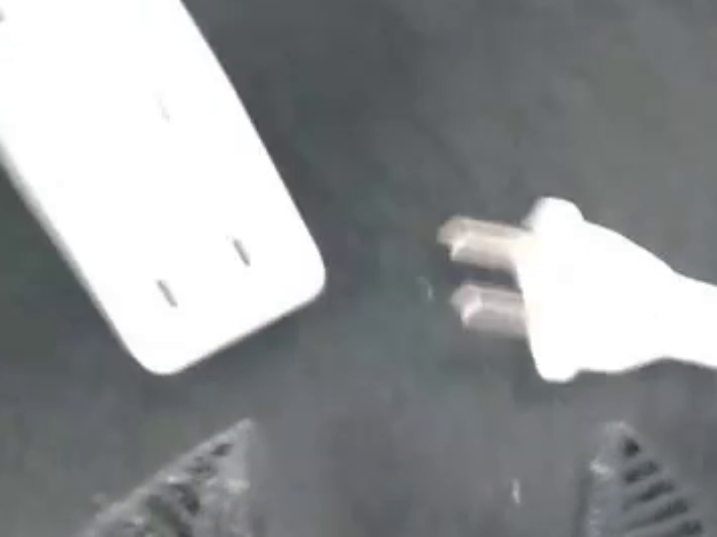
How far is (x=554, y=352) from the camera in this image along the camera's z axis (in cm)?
14.5

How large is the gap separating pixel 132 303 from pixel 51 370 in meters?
0.024

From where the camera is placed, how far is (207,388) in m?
0.146

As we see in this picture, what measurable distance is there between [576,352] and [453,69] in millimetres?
48

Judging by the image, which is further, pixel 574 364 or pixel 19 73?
pixel 574 364

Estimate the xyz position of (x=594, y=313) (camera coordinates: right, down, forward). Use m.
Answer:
(0.037, 0.007, 0.143)

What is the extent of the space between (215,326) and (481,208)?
47 millimetres

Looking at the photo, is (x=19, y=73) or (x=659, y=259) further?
(x=659, y=259)

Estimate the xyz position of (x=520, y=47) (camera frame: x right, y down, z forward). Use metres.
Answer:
(0.025, -0.034, 0.145)

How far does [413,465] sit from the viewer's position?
15.1cm

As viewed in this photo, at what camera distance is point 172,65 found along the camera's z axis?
12.7 centimetres

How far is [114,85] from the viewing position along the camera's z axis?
125 millimetres

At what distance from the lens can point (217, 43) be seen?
140 millimetres

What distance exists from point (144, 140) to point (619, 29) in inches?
2.95

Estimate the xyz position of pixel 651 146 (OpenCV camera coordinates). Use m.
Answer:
(0.047, -0.019, 0.149)

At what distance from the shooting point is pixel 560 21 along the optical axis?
0.477 feet

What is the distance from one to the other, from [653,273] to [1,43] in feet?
0.332

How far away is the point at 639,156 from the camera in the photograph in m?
0.149

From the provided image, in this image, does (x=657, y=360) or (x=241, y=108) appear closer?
(x=241, y=108)

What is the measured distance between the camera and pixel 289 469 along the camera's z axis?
0.149 metres
